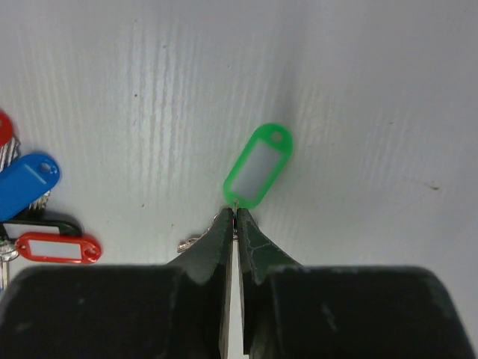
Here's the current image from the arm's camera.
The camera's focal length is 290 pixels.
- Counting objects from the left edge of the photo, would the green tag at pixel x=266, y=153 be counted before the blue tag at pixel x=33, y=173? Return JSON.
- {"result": "no"}
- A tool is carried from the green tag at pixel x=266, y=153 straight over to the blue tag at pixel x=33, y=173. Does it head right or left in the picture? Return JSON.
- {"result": "left"}
